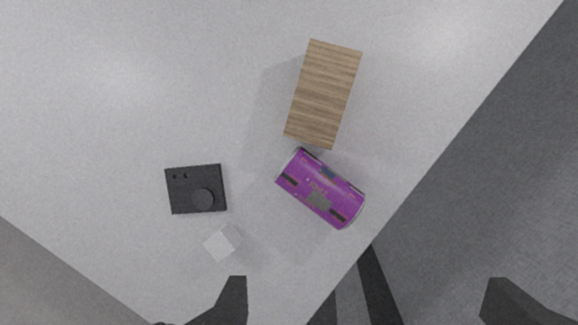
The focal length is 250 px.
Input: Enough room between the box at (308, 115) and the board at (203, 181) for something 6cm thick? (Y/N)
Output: Y
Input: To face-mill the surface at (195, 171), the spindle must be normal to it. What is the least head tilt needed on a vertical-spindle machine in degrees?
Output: 0
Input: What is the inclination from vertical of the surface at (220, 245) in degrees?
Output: 90
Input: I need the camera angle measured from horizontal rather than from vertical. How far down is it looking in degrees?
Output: 79
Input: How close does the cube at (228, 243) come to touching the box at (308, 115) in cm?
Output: 18
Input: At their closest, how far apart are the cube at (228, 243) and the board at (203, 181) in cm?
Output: 2
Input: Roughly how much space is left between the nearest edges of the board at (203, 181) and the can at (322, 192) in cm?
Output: 10
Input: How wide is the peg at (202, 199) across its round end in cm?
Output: 4
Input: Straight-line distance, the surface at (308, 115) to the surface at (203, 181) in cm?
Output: 21
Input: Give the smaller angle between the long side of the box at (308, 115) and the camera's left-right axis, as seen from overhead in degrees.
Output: 74
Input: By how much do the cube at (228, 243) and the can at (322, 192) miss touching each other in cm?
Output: 12
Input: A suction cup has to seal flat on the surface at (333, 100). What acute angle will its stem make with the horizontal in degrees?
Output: 90
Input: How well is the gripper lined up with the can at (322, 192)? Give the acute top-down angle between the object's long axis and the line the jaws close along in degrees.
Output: 36
